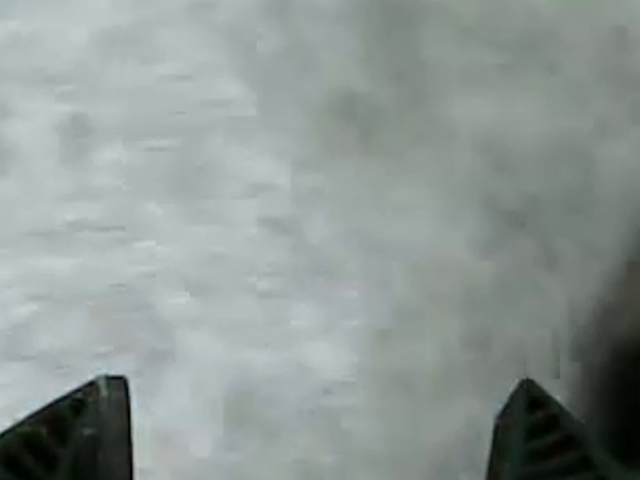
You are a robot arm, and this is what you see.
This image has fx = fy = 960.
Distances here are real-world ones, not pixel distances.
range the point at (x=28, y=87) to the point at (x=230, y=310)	5.8 centimeters
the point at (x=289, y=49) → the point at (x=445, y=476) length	9.8 centimeters
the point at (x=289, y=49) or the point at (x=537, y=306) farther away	the point at (x=537, y=306)
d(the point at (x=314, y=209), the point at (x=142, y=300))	3.8 centimeters
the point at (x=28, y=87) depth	16.6 centimeters
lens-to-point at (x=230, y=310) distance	18.8 centimeters
